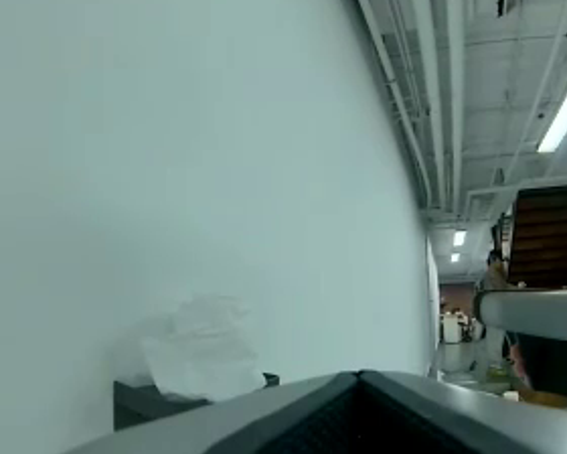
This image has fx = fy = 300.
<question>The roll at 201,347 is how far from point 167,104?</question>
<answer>29.9 centimetres</answer>
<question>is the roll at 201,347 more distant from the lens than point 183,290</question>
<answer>no</answer>
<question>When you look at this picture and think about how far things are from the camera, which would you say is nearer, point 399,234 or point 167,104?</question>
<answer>point 167,104</answer>
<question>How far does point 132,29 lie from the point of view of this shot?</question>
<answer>32.9 centimetres</answer>
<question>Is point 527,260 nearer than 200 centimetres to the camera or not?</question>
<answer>no</answer>
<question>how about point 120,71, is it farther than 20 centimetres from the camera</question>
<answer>yes</answer>
